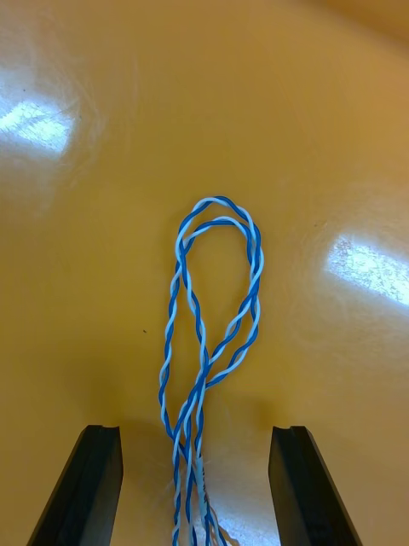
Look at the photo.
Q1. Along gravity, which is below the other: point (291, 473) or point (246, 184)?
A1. point (246, 184)

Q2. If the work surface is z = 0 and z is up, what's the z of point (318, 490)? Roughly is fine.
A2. 0.03 m

